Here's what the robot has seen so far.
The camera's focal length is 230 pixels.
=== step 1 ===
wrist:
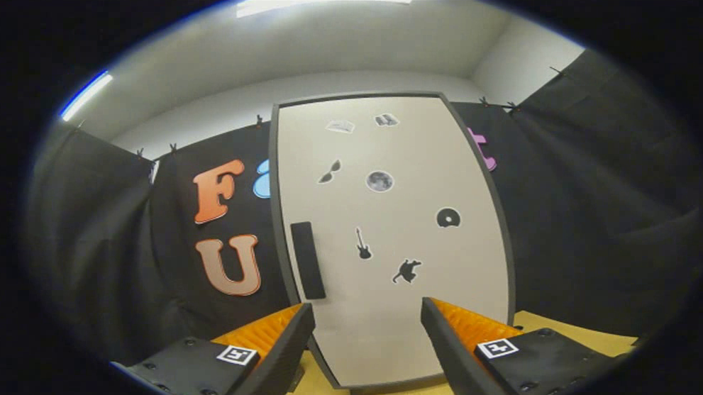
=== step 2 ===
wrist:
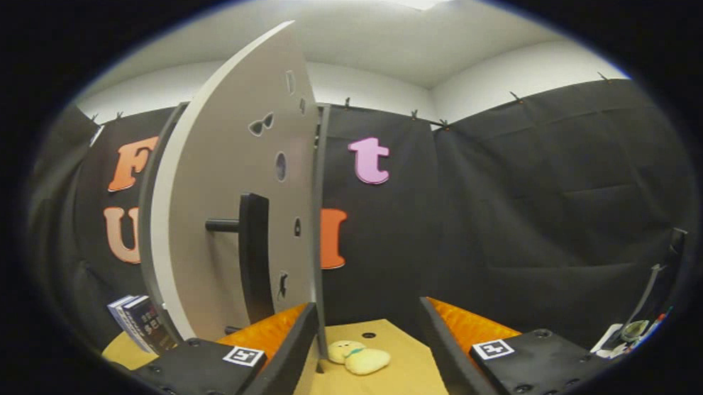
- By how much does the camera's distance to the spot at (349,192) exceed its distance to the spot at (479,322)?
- 0.894 m.
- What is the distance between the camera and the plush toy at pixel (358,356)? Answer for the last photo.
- 0.530 m.
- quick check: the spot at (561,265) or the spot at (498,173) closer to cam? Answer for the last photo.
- The spot at (561,265).
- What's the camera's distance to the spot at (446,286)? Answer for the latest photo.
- 0.997 m.
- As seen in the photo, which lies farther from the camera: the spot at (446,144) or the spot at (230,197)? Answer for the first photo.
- The spot at (230,197).
